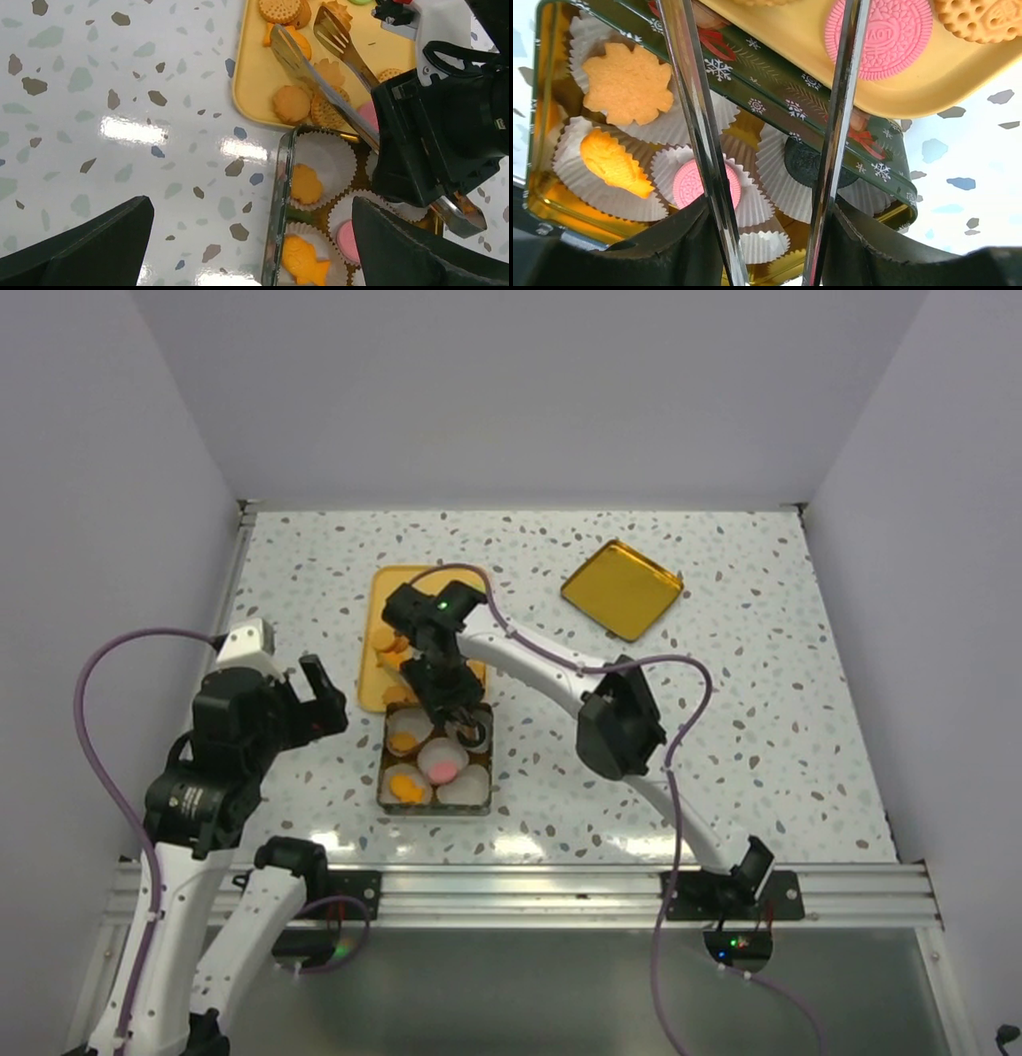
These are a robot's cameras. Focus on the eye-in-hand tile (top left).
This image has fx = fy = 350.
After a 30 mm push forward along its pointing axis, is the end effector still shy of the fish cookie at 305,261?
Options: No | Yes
Yes
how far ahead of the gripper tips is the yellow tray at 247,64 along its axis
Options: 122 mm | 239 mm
239 mm
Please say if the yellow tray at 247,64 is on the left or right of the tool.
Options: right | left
left
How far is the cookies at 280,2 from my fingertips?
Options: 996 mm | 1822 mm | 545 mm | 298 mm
298 mm
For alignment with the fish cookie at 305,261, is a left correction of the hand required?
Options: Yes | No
No
